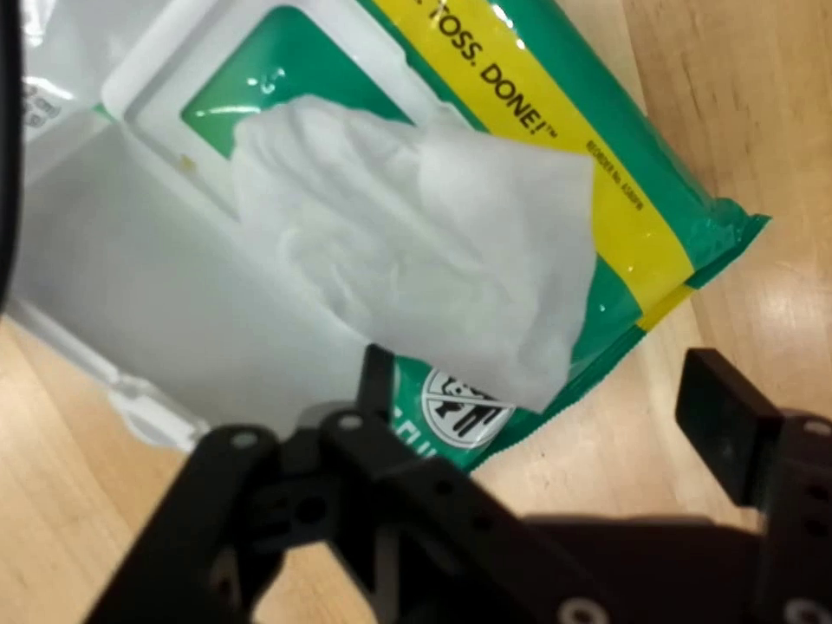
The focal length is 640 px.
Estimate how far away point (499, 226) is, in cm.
14.2
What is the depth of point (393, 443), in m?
0.114
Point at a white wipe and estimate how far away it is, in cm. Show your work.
Location: (409, 243)
Edge pixels: (234, 177), (589, 293)
Size in the image = √((589 − 234)² + (293 − 177)²) = 373 px
Actual size ≈ 8.5 cm
Distance = focal length × actual size ÷ size in the image = 640 × 8.5 ÷ 373 = 14.6 cm
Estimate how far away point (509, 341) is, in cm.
14.4
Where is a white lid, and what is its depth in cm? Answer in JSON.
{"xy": [175, 277], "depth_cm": 15.4}
